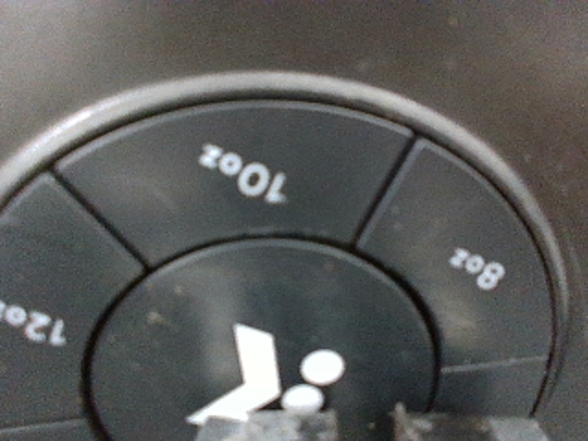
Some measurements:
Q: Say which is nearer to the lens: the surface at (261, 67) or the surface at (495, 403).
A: The surface at (261, 67)
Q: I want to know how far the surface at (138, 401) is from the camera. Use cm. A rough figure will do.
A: 6 cm
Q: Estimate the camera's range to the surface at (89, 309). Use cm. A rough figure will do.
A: 6 cm
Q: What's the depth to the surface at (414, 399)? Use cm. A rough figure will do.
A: 7 cm
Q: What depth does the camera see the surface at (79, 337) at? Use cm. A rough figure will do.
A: 6 cm
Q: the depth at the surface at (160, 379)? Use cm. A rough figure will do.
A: 6 cm
